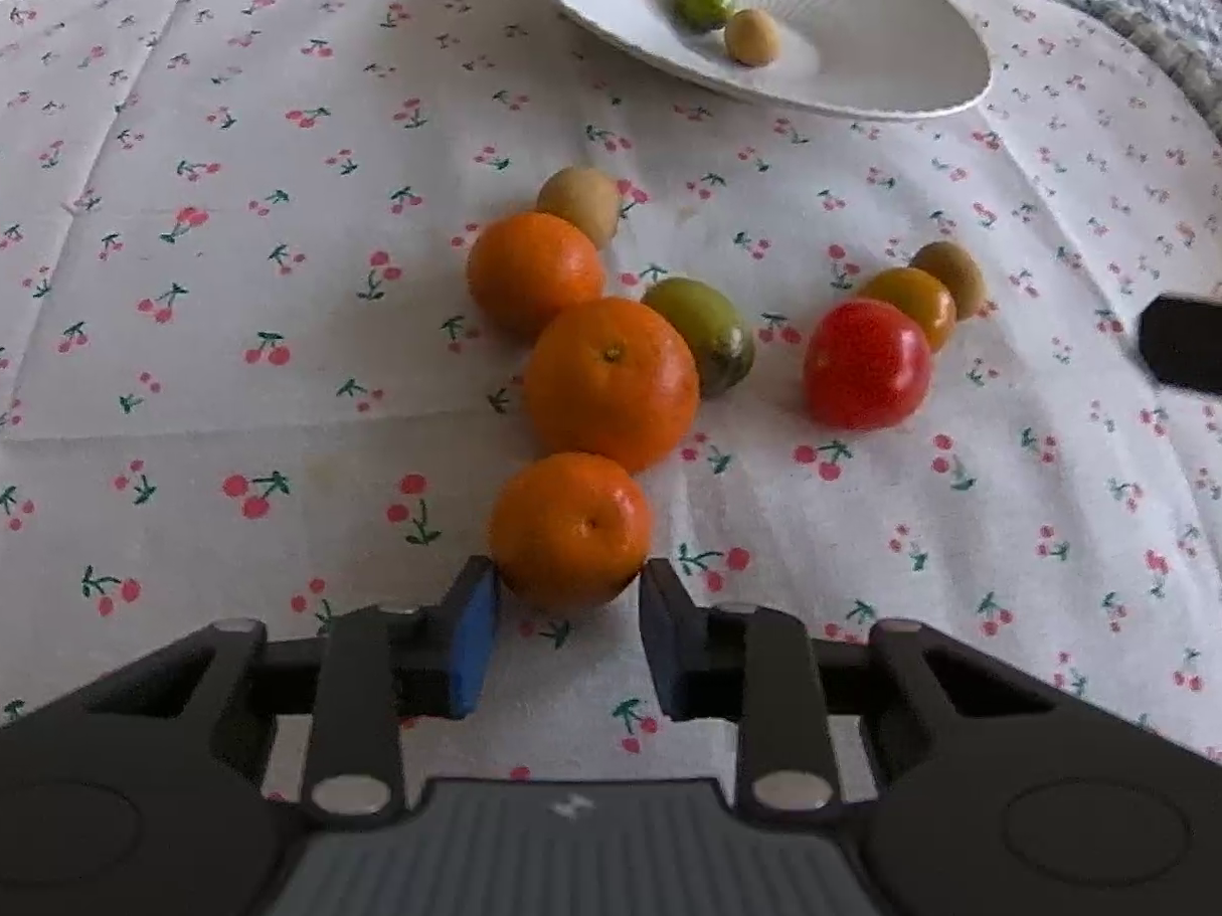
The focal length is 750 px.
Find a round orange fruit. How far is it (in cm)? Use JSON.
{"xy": [611, 378], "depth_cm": 17.1}
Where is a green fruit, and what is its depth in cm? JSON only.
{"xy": [706, 319], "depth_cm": 20.0}
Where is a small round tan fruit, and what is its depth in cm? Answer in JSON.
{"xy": [582, 196], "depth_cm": 22.2}
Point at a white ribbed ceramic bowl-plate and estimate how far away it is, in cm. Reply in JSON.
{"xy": [873, 42], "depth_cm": 31.6}
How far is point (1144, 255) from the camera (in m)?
0.279
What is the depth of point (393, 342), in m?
0.212
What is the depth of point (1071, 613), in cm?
18.0
